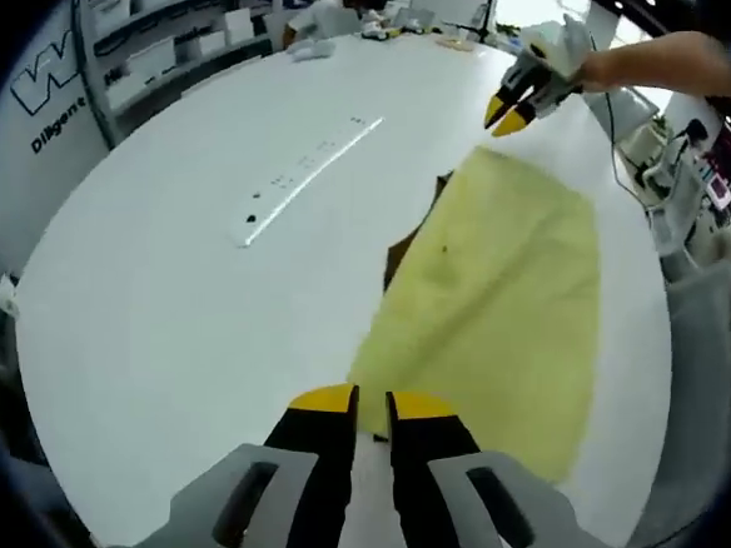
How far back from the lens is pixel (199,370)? about 17.1 centimeters
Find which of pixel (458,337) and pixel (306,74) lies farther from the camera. pixel (306,74)
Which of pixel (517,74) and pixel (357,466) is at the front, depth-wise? pixel (357,466)
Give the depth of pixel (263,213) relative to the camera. about 25.3 centimeters
